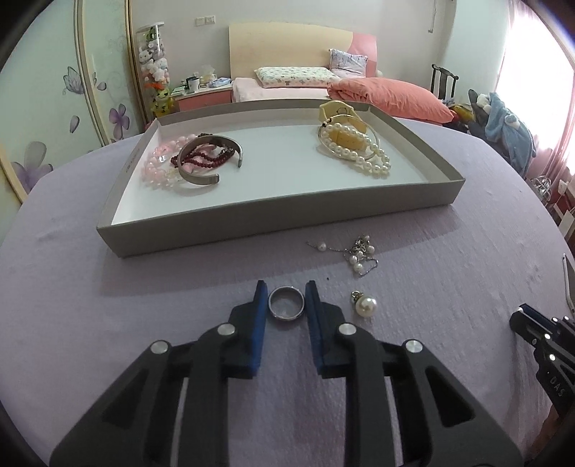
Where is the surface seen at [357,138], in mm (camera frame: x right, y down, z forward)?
(79, -108, 222)

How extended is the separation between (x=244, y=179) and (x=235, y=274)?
9.7 cm

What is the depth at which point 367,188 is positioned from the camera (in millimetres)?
141

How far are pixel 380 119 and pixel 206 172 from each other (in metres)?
0.260

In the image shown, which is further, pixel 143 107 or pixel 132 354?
pixel 143 107

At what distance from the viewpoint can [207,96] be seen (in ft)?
4.660

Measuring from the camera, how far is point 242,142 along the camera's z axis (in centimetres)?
24.1

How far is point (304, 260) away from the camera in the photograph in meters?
0.145

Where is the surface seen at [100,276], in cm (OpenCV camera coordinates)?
(-14.6, 3.3, 12.4)

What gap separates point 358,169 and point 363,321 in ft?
0.510

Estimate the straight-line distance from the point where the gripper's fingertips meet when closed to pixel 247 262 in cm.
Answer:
3.2

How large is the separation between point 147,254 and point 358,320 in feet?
0.498

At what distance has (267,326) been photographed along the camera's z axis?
11.6cm

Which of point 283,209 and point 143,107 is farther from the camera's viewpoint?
point 143,107

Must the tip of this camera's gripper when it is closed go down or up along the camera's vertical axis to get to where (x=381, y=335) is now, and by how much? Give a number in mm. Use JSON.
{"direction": "down", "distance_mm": 25}

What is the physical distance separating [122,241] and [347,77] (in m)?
2.104

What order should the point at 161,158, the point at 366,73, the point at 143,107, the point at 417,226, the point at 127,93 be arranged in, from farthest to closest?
the point at 366,73 > the point at 143,107 > the point at 127,93 > the point at 161,158 > the point at 417,226

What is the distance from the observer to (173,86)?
147.1cm

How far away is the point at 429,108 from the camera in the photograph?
94.5 centimetres

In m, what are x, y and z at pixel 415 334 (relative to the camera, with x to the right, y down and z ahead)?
(0.081, 0.063, 0.112)

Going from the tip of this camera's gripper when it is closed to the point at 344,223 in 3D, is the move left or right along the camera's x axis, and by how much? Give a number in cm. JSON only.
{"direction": "right", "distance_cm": 4.5}

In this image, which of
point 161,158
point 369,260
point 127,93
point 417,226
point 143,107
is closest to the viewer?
point 369,260

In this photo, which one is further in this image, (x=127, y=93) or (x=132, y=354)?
(x=127, y=93)

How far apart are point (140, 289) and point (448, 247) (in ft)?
0.806

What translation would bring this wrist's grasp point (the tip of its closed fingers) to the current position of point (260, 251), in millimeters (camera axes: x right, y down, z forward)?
(-17, -23, 18)

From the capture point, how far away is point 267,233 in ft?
0.517

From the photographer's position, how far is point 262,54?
1.464 meters
